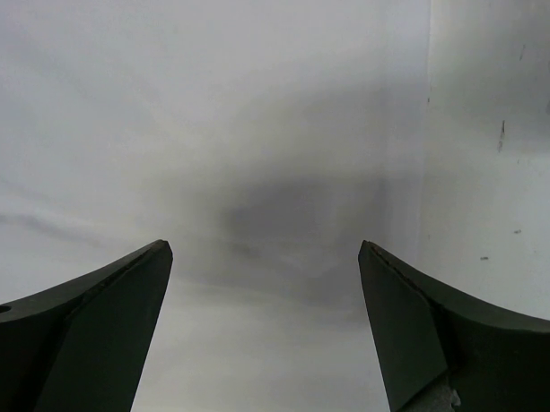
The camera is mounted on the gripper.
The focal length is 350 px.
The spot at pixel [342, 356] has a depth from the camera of 8.9 inches.
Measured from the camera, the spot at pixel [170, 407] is 9.9 inches away.
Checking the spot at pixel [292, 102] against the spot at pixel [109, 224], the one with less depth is the spot at pixel [292, 102].
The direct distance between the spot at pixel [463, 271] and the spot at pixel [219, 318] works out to 5.9 inches.
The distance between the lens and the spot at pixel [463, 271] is 7.8 inches.
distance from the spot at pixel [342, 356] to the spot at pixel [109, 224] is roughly 6.5 inches
